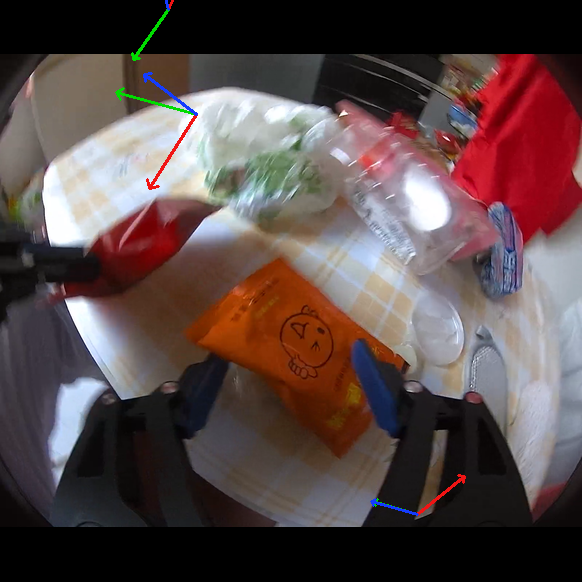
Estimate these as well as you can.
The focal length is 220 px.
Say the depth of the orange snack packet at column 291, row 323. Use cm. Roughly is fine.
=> 11 cm
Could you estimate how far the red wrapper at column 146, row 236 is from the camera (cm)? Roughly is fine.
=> 9 cm
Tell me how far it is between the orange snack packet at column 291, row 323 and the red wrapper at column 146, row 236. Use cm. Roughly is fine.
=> 9 cm
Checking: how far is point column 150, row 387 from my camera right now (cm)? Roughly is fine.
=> 11 cm
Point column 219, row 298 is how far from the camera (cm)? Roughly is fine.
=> 15 cm
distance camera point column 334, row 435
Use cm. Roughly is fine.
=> 10 cm
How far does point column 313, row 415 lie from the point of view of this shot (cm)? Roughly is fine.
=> 10 cm
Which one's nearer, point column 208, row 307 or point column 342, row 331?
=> Point column 342, row 331
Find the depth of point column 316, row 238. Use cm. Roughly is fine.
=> 19 cm
